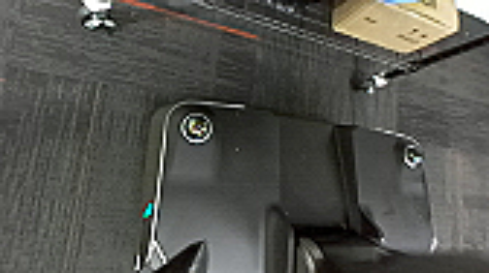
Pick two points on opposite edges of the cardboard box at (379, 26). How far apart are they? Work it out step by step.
True size ≈ 29.5 cm
Edge pixels: (333, 26), (458, 26)
Apparent size = 458 − 333 = 125 px
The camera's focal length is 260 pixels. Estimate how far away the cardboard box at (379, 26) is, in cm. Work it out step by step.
Depth = focal length × true size / apparent size = 260 × 29.5 / 125 = 61.4 cm
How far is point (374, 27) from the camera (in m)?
0.662
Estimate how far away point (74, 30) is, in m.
0.660
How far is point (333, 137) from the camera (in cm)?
63.5
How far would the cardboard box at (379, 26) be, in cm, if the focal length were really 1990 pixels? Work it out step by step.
Depth = focal length × true size / apparent size = 1990 × 29.5 / 125 = 469.6 cm
